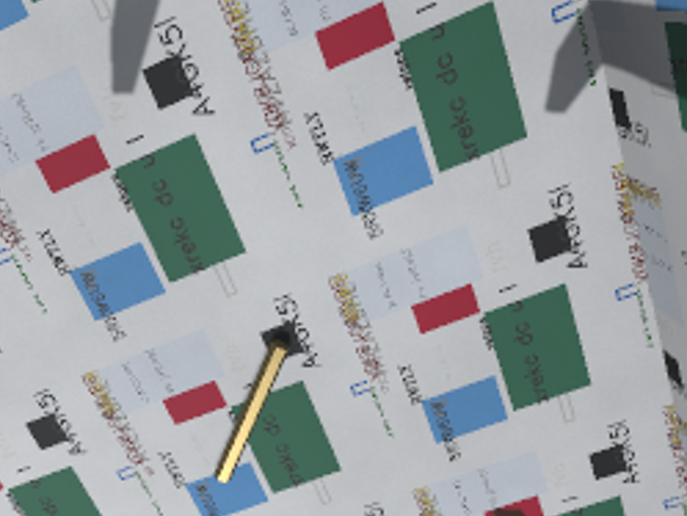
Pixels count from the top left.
Question: Tell me if the bin near <92, 269> is beyond 0.4 m from the camera. Reply YES or NO.
Answer: NO

Question: If I drew a straight line from the bin near <92, 269> to the point at <475, 56>, how long would it be? Reply in plain English.
Answer: About 0.11 m, straight-line.

Question: I'm trying to figure out if the point at <437, 464> or the point at <475, 56> is closer to the camera. Which? Reply in plain English.
Answer: That's the point at <475, 56>.

Question: the point at <200, 37> or the point at <655, 321> nearer to camera
Reply in plain English.
Answer: The point at <200, 37> is closer.

Question: If you stretched a string from the point at <200, 37> straight to the point at <655, 321>, how long would it be? Reply in plain English.
Answer: approx 0.14 m

